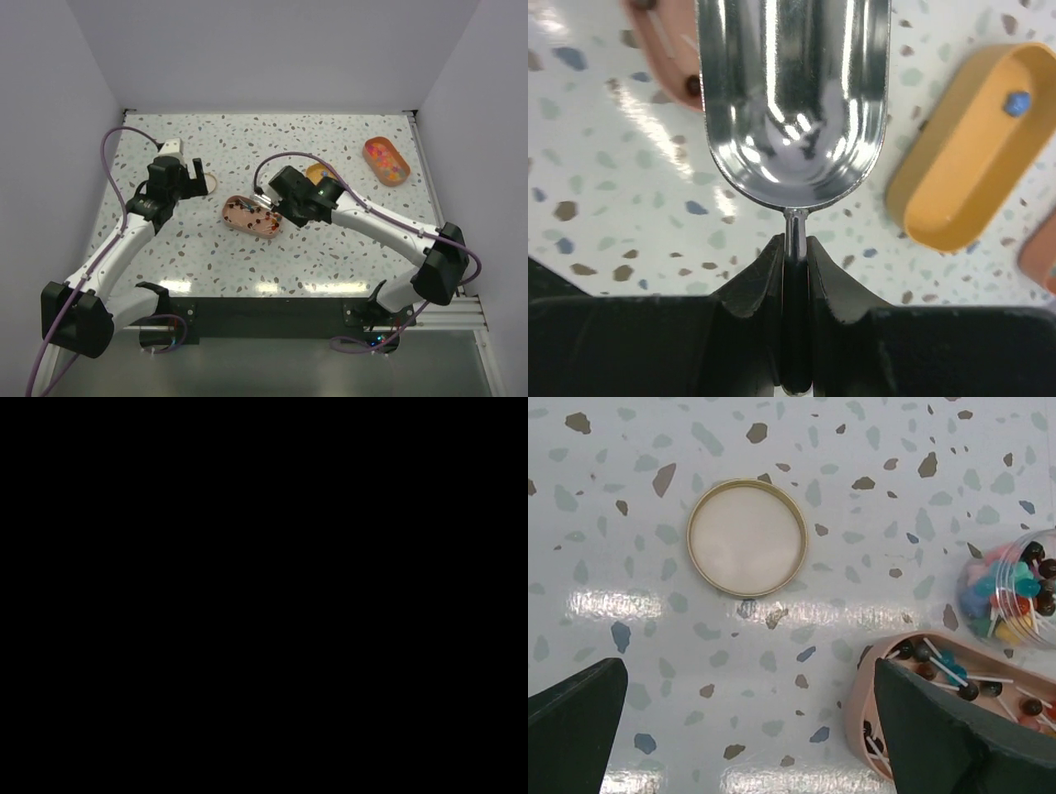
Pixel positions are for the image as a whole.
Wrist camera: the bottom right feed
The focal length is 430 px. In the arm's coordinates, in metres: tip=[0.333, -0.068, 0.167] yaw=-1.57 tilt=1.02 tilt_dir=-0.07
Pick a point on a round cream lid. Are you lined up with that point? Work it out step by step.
Round cream lid: pixel (746, 537)
Going straight down, the gripper lands at: (731, 669)
Error right in the image ≈ 0.010 m
Error up in the image ≈ 0.095 m
Image right, in the arm's axes = (cos(yaw), sin(yaw)) = (cos(-1.57), sin(-1.57)) = (0.001, -1.000)
Image up, in the arm's axes = (-sin(yaw), cos(yaw)) = (1.000, 0.001)
Move = error right * image right + error up * image up = 0.010 * (0.001, -1.000) + 0.095 * (1.000, 0.001) = (0.095, -0.010) m
Goal = tip + move = (0.333, -0.068) + (0.095, -0.010) = (0.428, -0.078) m
Distance to move = sqrt(0.095^2 + (-0.010)^2) = 0.096 m
Lined up (within 0.02 m)? 0.096 >= 0.02, so no
